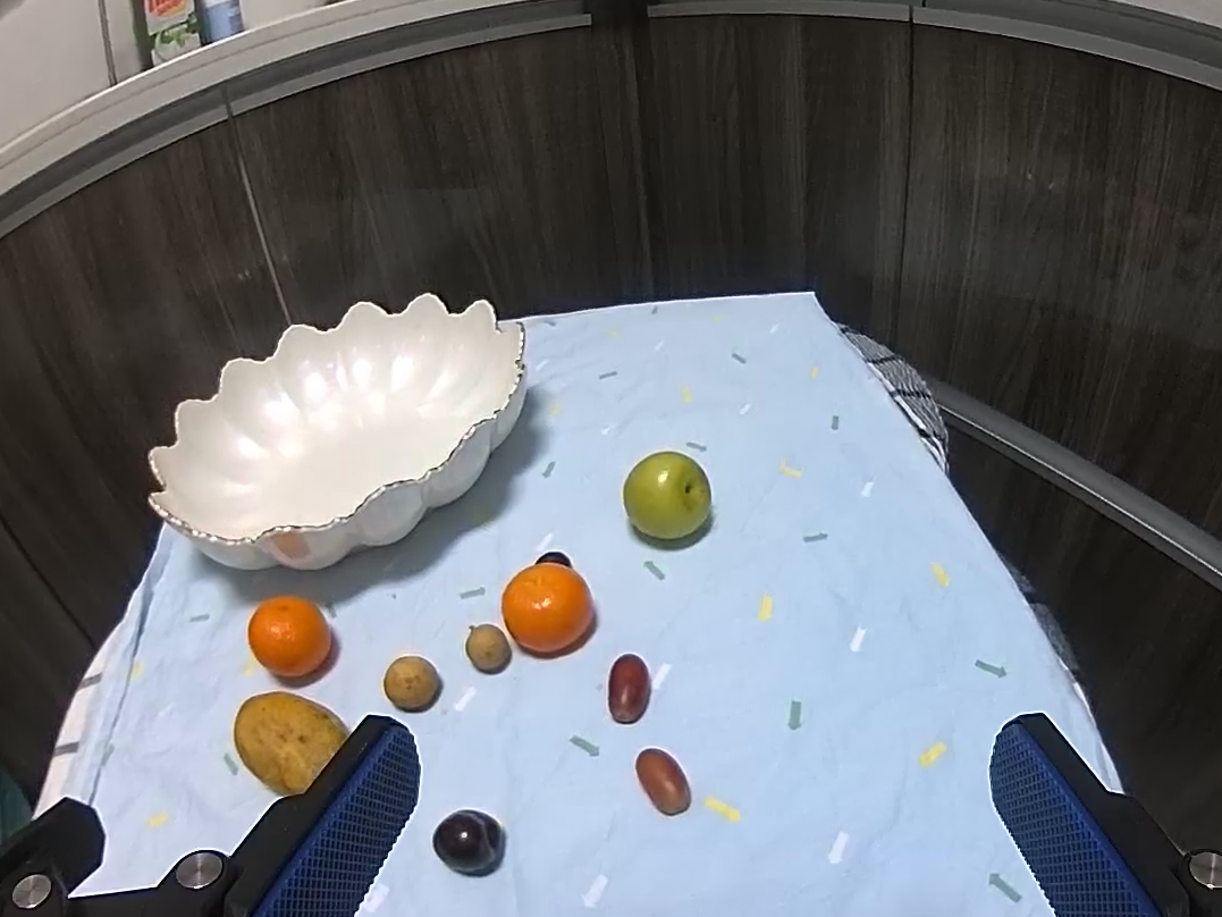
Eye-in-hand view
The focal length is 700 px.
If this shot were printed on clear film and looked at from the back, would the small round tan fruit at <412, 684> appear on the right or left of the apple at <665, 489>?
Right.
With the photo rotated by one half turn, is the apple at <665, 489> to the left or right of the small round tan fruit at <412, 684>?
Left.
Viewed in portrait after an anticlockwise quarter-turn, does the white scalloped bowl at <325, 448> lie toward the top or bottom?
Bottom.
